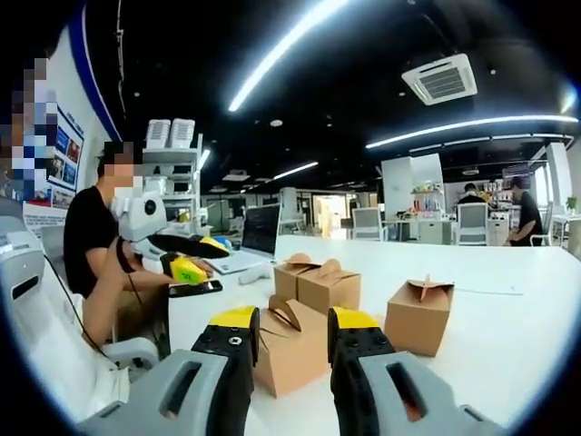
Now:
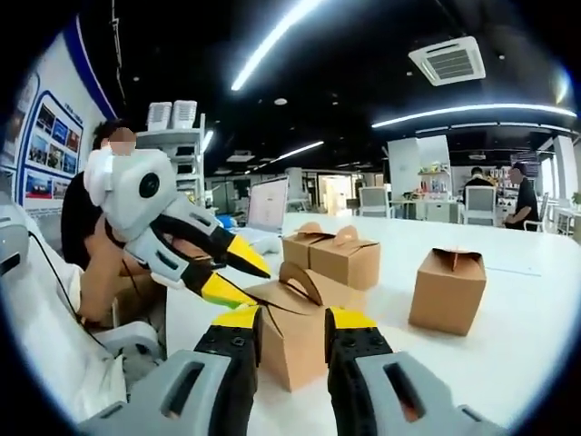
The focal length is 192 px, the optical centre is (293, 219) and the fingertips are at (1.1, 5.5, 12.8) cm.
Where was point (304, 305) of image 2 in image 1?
[288, 330]
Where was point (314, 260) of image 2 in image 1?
[301, 289]
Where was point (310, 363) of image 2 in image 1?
[292, 375]
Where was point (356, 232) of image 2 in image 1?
[339, 264]
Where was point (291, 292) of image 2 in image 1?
[278, 319]
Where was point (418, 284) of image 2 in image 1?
[389, 314]
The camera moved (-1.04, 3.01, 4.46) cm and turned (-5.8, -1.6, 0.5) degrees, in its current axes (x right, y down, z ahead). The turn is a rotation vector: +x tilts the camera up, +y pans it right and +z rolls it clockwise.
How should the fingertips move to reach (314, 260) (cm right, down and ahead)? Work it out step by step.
Same point in image 1: (301, 289)
Lens distortion: small
Corrected for the turn = (301, 289) rotated by (5.8, 1.6, -0.5) degrees = (307, 268)
Shift in y = 268 - 260 = 8 px, too small to triangulate
Depth ≈ 34.5 cm
Right of the camera ≈ 3.8 cm
Down from the camera ≈ 7.6 cm
From the fingertips = (right, down, depth) - fingertips = (3.8, 7.6, 34.5) - (1.1, 5.5, 12.8) = (2.7, 2.1, 21.7) cm
Between the fingers? no
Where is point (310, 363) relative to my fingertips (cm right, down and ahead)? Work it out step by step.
Same point in image 1: (292, 375)
Lens distortion: too large to triangulate
Depth ≈ 13.5 cm
Right of the camera ≈ 1.5 cm
Down from the camera ≈ 12.9 cm
From the fingertips = (right, down, depth) - fingertips = (1.5, 12.9, 13.5) - (1.1, 5.5, 12.8) = (0.4, 7.4, 0.7) cm
Between the fingers? no
